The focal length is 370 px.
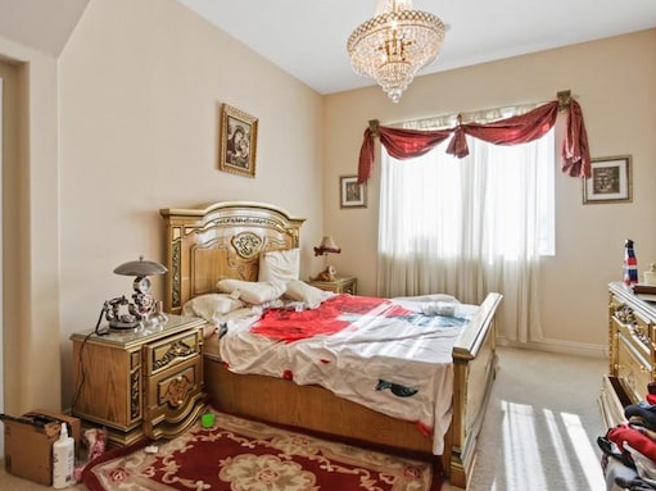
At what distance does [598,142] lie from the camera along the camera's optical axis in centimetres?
376

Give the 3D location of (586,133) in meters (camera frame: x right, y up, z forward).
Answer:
(2.51, 1.10, 3.77)

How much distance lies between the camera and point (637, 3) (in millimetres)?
3140

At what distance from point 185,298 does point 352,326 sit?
130cm

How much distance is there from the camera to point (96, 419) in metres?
2.03

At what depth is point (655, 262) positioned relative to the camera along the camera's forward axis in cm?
362

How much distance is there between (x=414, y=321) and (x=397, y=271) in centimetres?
187

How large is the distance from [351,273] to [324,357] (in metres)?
2.87

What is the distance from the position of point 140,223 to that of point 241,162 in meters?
1.27

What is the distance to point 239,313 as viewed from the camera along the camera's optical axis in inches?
111

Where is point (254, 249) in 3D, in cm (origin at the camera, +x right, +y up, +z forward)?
(-71, -3, 359)

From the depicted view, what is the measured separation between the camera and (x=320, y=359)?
7.01ft

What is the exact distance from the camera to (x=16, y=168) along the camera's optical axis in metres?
2.00

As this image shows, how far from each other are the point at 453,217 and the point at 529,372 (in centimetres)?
174

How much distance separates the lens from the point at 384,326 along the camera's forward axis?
8.71ft

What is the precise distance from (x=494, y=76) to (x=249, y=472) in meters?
4.34

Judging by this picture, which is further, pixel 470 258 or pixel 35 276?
pixel 470 258

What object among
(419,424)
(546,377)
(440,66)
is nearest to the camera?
(419,424)

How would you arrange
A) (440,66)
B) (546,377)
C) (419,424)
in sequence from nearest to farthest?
(419,424), (546,377), (440,66)

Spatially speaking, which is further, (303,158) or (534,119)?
(303,158)

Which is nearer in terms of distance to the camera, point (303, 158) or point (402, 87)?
point (402, 87)

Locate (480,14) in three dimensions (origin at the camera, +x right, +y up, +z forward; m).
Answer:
(1.30, 1.98, 3.23)

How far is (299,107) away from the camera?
4529 mm
